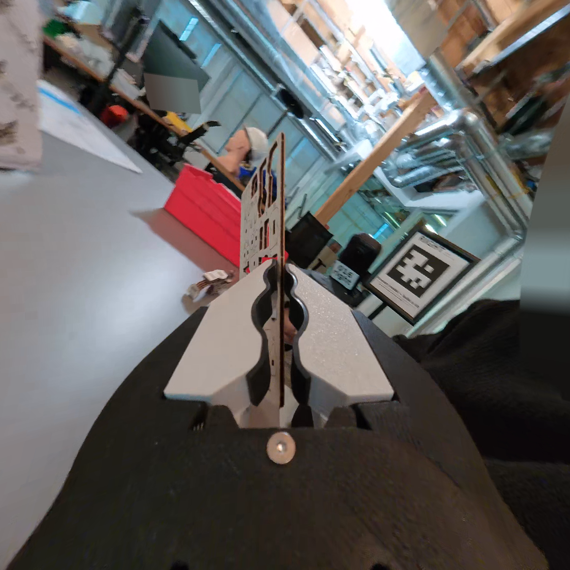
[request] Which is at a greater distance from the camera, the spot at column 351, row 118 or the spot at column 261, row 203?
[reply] the spot at column 351, row 118
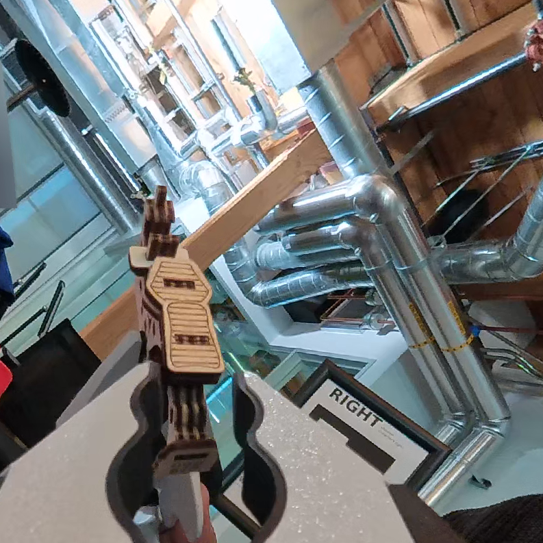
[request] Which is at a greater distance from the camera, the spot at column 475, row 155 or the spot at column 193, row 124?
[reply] the spot at column 193, row 124
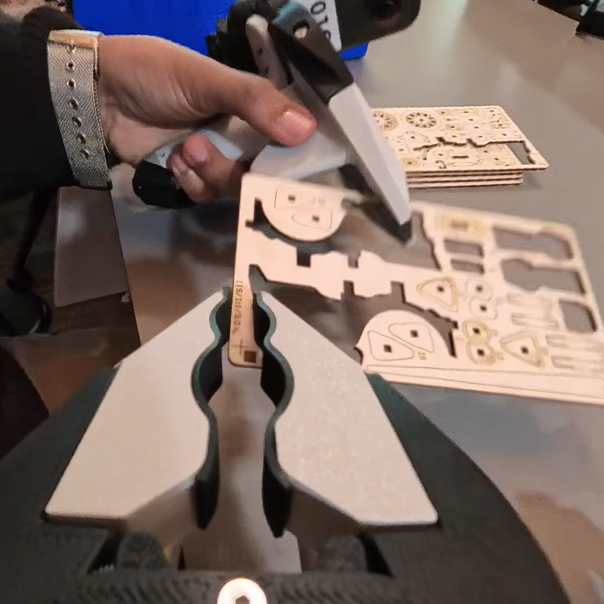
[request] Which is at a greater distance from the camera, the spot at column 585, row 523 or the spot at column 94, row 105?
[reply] the spot at column 94, row 105
